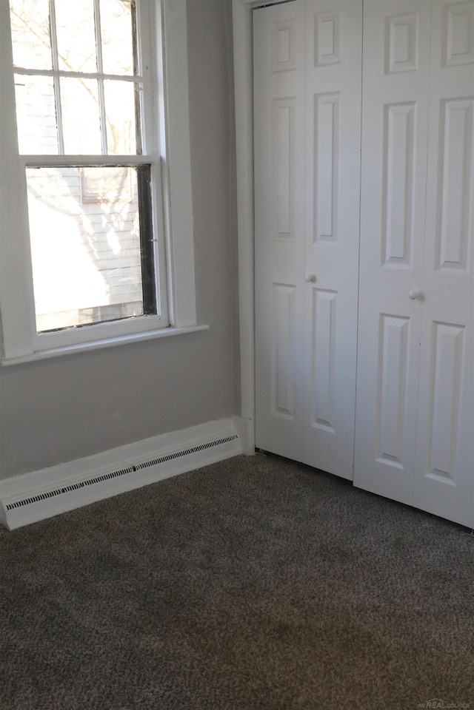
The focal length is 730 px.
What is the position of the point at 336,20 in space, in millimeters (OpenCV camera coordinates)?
(387, -1303, 2836)

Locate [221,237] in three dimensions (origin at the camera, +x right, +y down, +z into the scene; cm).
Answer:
(-7, -55, 338)

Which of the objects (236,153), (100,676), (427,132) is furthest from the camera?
(236,153)

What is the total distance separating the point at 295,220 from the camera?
3146 mm

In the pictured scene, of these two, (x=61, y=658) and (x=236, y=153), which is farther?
(x=236, y=153)

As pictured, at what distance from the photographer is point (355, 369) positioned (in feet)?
9.97

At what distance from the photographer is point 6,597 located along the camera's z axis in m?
2.39

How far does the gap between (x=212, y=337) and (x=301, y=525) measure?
103 cm

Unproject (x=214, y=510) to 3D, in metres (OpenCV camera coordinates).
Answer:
(-0.09, 0.64, 2.97)

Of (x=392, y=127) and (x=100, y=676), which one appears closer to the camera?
(x=100, y=676)

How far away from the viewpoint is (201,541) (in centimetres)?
274

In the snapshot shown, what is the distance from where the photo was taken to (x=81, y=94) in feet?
9.46

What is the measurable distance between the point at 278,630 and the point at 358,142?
181 centimetres

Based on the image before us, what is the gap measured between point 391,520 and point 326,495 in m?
0.32

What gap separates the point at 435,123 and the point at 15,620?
7.16 ft

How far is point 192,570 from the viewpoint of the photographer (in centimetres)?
254

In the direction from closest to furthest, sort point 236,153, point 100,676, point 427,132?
1. point 100,676
2. point 427,132
3. point 236,153

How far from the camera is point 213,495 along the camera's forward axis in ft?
10.2

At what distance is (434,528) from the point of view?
2.79 m

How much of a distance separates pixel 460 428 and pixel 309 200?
3.68 feet

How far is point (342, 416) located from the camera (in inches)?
123

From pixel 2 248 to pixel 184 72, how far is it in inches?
43.2

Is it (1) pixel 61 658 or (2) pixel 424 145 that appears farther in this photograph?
(2) pixel 424 145
